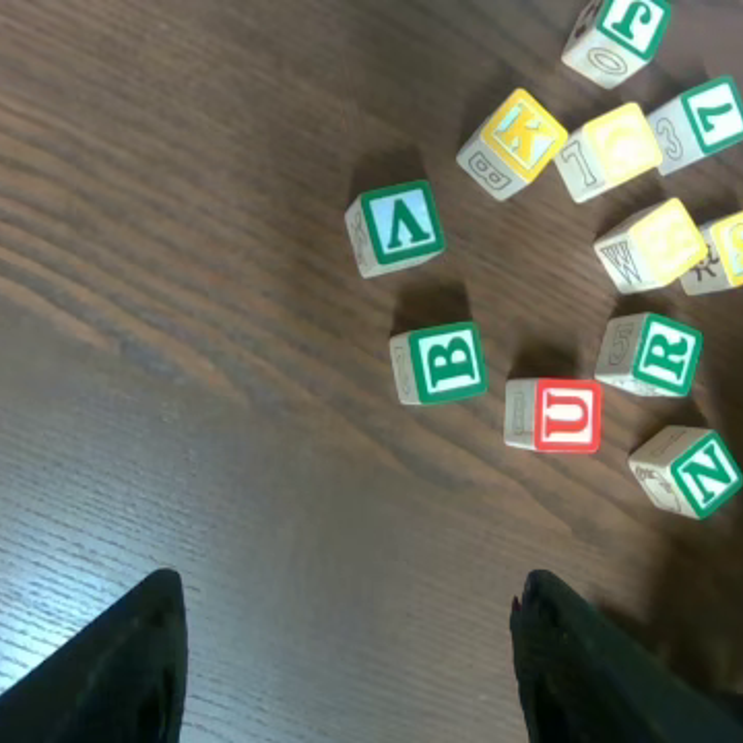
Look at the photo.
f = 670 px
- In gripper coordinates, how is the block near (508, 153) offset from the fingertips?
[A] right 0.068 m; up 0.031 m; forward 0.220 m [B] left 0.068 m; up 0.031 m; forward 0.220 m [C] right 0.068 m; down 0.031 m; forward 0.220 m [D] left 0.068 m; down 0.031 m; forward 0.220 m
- A
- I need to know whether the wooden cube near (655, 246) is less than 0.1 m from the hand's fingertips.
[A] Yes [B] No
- B
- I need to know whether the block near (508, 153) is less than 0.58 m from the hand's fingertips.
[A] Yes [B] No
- A
